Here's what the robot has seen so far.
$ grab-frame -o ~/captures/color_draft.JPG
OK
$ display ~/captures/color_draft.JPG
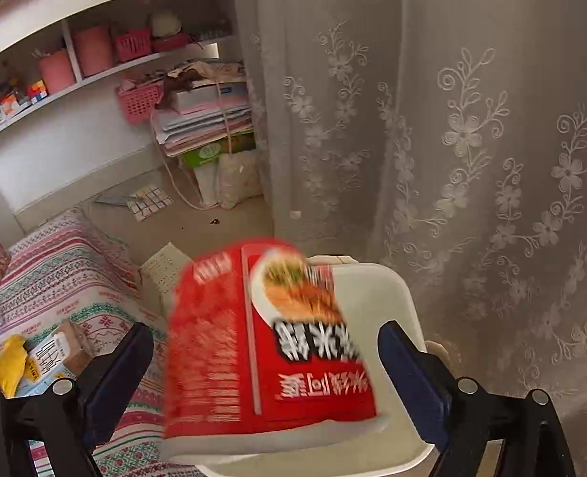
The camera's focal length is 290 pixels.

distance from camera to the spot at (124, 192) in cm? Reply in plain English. The depth of the spot at (124, 192) is 92 cm.
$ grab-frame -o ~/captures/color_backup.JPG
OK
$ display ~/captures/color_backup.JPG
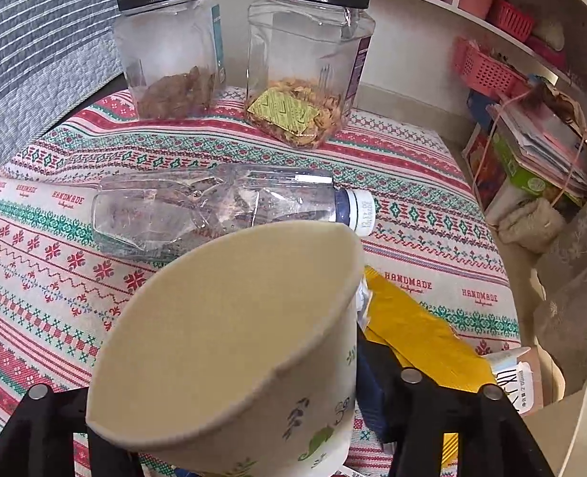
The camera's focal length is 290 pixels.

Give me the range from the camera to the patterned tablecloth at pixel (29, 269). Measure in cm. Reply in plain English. From the lens, the patterned tablecloth at pixel (29, 269) is about 16 cm away.
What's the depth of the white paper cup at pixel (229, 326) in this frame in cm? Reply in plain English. The z-distance from the camera to the white paper cup at pixel (229, 326) is 6 cm.
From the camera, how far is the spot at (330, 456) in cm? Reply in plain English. Relative to the camera, the spot at (330, 456) sits at a depth of 8 cm.
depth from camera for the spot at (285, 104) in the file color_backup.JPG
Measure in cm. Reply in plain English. By my estimate, the spot at (285, 104) in the file color_backup.JPG is 26 cm from the camera.
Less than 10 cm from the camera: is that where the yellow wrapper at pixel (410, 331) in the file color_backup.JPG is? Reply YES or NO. NO
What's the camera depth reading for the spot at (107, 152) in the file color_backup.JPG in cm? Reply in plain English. In camera coordinates, the spot at (107, 152) in the file color_backup.JPG has a depth of 25 cm.
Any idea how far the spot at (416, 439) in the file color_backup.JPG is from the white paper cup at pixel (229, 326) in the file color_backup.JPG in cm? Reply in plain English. Taking depth into account, the spot at (416, 439) in the file color_backup.JPG and the white paper cup at pixel (229, 326) in the file color_backup.JPG are 5 cm apart.
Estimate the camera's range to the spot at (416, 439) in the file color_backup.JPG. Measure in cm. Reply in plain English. From where the picture was taken, the spot at (416, 439) in the file color_backup.JPG is about 5 cm away.
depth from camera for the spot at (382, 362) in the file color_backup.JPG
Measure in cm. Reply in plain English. The distance between the lens and the spot at (382, 362) in the file color_backup.JPG is 9 cm.
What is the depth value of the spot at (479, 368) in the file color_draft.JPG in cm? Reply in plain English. The spot at (479, 368) in the file color_draft.JPG sits 33 cm from the camera.
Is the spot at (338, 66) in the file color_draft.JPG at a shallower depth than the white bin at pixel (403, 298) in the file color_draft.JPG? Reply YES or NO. NO
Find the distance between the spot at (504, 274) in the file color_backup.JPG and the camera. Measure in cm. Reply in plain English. The distance between the lens and the spot at (504, 274) in the file color_backup.JPG is 22 cm.
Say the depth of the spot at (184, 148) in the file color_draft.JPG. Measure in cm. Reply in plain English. The range from the camera to the spot at (184, 148) in the file color_draft.JPG is 63 cm.
